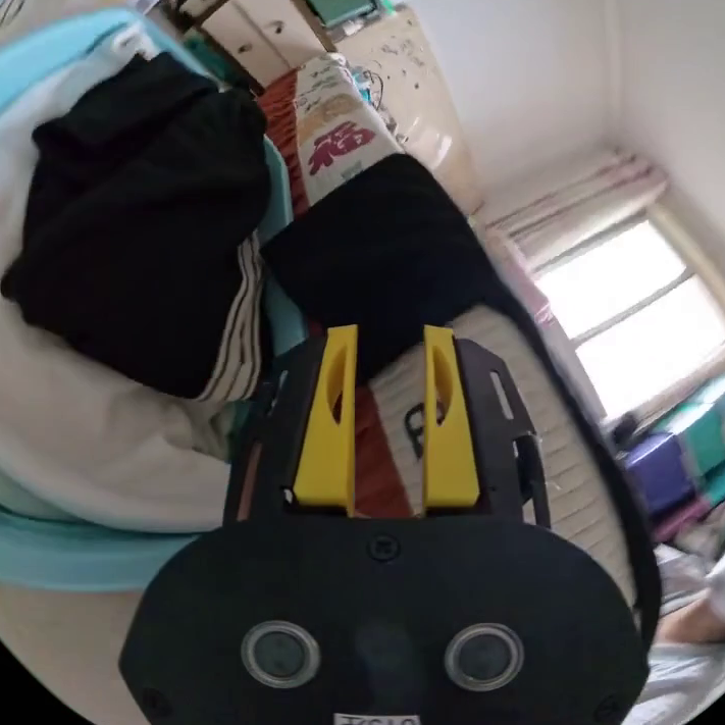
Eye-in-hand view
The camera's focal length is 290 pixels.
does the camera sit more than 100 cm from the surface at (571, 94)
yes
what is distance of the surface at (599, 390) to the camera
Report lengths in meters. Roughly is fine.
roughly 2.01 m
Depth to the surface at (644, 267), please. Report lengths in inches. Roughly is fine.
roughly 79 in
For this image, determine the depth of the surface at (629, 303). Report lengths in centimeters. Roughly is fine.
roughly 206 cm
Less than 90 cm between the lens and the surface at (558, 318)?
no
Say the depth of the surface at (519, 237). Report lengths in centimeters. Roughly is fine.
roughly 254 cm
